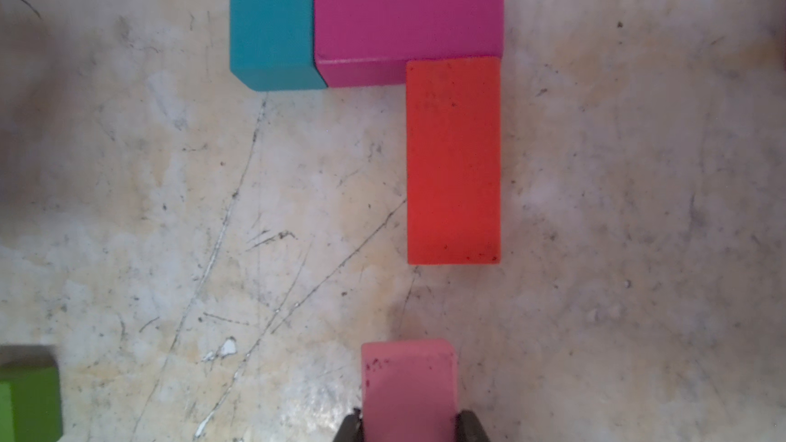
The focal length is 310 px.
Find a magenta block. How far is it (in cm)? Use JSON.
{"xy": [407, 29], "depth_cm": 9.7}
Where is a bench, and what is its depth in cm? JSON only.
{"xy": [653, 280], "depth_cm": 10.6}
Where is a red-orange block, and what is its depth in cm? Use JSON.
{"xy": [454, 159], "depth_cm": 9.7}
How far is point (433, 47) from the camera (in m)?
0.096
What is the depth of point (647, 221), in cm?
10.6
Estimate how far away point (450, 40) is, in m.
0.096
